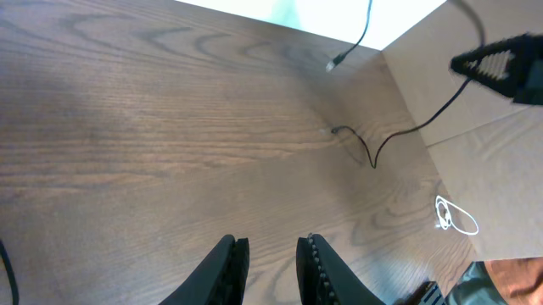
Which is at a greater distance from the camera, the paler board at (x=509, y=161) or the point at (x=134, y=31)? paler board at (x=509, y=161)
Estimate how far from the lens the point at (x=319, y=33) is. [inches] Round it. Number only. 32
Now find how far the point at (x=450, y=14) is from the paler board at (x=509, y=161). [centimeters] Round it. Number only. 49
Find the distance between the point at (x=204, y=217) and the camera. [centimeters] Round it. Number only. 41
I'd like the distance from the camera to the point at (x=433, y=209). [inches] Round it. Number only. 33
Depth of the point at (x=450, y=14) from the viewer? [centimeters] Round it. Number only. 88
